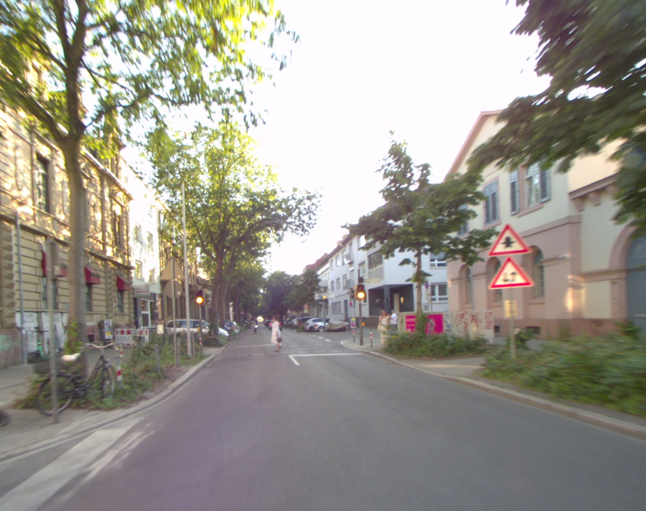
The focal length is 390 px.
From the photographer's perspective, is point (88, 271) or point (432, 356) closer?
point (432, 356)

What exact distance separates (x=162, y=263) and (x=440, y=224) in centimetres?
2616

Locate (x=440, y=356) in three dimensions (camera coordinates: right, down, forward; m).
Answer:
(3.86, 3.49, 13.74)

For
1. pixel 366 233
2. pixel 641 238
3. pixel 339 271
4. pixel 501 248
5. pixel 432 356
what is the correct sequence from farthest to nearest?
pixel 339 271
pixel 366 233
pixel 432 356
pixel 501 248
pixel 641 238

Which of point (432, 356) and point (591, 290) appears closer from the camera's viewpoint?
point (432, 356)

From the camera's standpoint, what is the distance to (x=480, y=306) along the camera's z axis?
21.6 m

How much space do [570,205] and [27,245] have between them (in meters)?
20.0

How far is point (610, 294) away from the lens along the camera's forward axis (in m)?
15.1

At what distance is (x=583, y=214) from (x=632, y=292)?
3250mm

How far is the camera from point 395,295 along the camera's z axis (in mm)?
41086

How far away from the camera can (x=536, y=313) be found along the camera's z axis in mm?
18062

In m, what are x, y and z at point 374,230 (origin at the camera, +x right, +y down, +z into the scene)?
(1.65, -0.81, 14.99)

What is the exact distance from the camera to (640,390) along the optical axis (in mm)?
6041

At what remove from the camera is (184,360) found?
552 inches

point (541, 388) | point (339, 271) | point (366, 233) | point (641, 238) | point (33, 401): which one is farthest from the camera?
point (339, 271)

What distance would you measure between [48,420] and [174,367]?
6.43 meters

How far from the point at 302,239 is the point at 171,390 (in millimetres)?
17525

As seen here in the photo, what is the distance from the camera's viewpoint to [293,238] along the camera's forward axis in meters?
30.0

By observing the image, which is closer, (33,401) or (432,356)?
(33,401)

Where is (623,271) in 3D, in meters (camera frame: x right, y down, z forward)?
(9.49, 0.72, 14.69)

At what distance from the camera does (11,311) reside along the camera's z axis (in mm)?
11362

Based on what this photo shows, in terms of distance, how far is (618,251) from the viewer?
48.9 feet

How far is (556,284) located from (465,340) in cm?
388
